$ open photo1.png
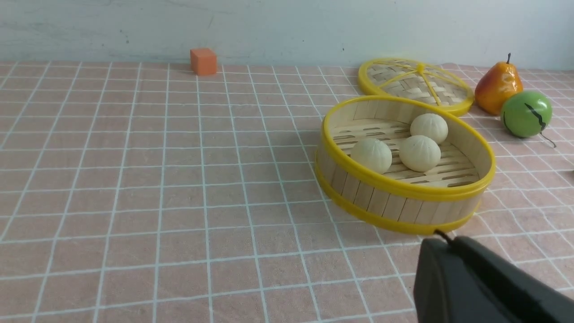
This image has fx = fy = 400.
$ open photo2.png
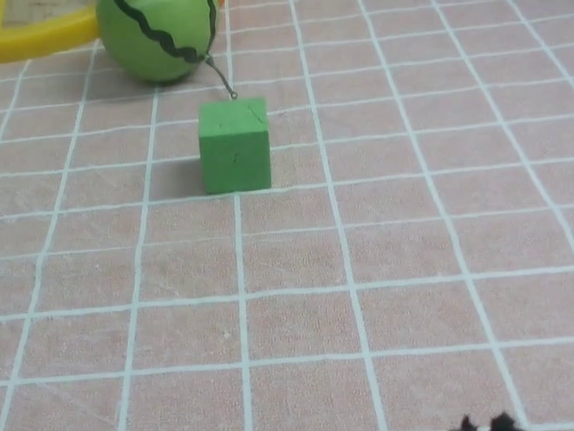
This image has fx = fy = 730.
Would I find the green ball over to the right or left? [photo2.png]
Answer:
left
